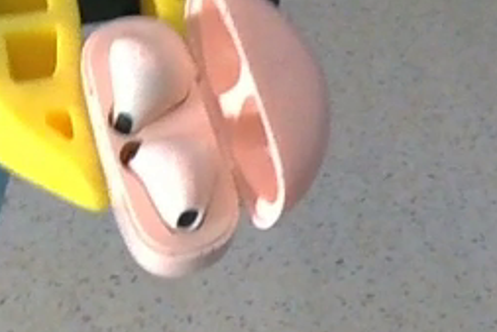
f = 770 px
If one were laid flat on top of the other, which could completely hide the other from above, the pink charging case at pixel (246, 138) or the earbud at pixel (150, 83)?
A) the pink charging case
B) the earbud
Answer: A
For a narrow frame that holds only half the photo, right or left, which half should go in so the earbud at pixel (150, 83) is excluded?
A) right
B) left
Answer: A
